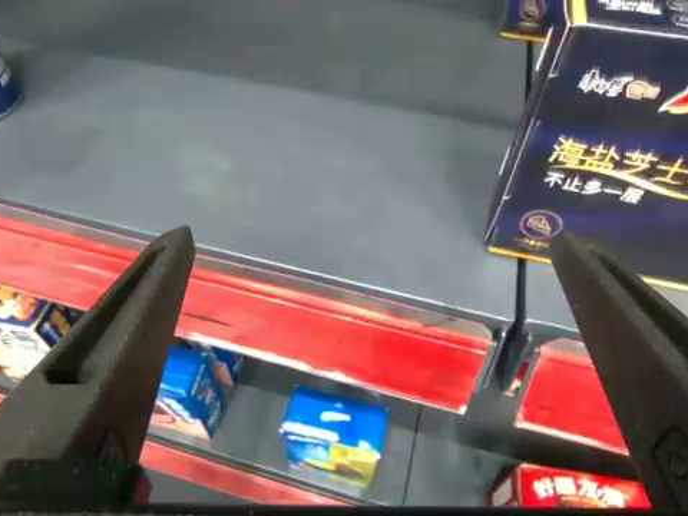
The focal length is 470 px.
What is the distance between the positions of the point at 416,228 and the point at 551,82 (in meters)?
0.094

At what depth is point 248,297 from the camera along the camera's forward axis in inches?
8.92

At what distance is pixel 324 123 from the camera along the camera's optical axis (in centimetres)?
28.4

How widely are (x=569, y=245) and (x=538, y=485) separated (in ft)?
1.377

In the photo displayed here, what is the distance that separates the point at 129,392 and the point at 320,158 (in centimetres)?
19.8

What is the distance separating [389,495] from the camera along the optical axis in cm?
54.4

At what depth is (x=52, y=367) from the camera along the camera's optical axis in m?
0.078

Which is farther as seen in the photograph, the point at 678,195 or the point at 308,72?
the point at 308,72

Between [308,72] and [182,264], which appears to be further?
[308,72]

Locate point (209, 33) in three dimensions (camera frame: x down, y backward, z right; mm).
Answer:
(-167, -346, -100)

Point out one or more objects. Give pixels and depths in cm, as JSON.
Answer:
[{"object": "dark blue box", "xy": [661, 159], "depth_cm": 16.7}]

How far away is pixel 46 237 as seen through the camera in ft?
0.783

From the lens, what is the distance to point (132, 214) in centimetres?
23.5

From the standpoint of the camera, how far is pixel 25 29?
34.5 centimetres

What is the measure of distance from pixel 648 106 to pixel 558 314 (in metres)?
0.088

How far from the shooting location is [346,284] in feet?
0.693

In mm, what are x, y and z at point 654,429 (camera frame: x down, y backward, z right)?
(31, -84, 56)

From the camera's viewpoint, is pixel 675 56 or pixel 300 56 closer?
pixel 675 56
